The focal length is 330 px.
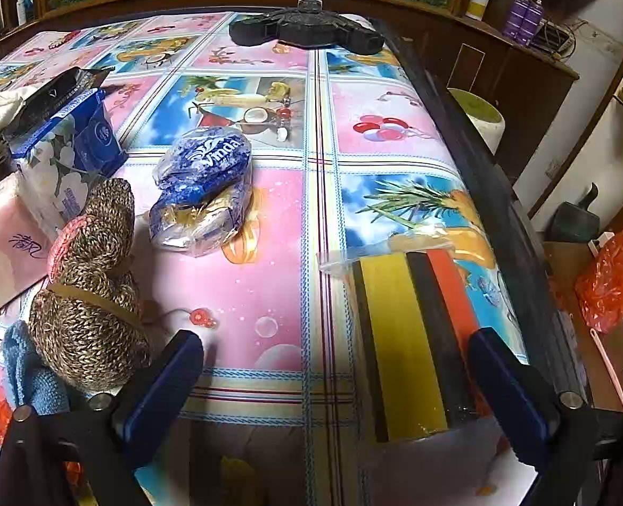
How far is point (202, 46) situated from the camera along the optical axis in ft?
1.103

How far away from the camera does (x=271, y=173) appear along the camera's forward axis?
19.8 cm

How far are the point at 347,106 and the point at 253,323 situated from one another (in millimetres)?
204

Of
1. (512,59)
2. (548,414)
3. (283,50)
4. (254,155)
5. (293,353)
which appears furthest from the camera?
(512,59)

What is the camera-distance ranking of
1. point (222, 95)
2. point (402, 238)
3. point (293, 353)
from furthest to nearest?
1. point (222, 95)
2. point (402, 238)
3. point (293, 353)

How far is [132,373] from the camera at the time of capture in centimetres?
9.8

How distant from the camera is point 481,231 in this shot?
0.596 feet

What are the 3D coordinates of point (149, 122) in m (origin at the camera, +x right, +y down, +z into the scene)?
(-0.131, -0.101, 0.224)

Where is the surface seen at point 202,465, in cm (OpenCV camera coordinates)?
(-4.2, 8.0, 10.0)

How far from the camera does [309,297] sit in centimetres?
14.9

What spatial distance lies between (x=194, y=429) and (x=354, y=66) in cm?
36.5

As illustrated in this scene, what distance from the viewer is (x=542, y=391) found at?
65mm

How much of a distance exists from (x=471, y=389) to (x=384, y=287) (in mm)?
54

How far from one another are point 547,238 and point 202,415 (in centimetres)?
138.7

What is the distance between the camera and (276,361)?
0.129 meters

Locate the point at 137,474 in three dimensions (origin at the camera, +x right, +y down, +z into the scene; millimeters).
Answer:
(-69, 86, 92)

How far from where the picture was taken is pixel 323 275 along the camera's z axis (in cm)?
15.6

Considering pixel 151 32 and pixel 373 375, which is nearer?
pixel 373 375

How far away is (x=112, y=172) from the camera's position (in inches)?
7.30

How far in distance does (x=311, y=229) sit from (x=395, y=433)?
0.110 metres

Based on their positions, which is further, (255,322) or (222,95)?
(222,95)

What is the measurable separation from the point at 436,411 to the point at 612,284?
85.6 centimetres

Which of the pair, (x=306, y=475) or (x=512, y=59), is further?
(x=512, y=59)
